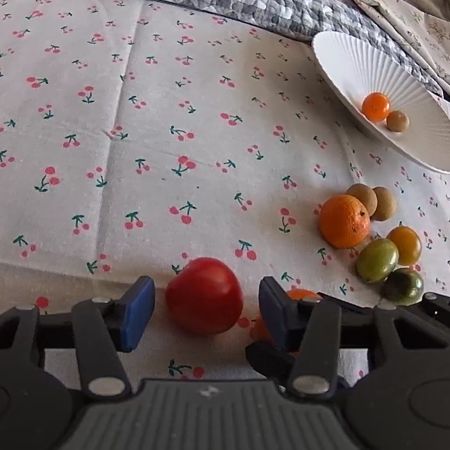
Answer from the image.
[request] If the camera were centred on the green fruit at (377,260) and should pan to centre the red tomato at (203,296), which pan direction would be an error, right or left?
[reply] right
[request] Claim one: the green fruit at (377,260) sits left of the red tomato at (203,296). Claim two: the green fruit at (377,260) sits right of the red tomato at (203,296). Which claim is true, the second claim or the first claim?
[reply] the second claim
[request] Placing a thin print of this photo face up on a lightbox and looking down, which side would the cherry-print cloth at (71,145) appear on: right or left?
[reply] left
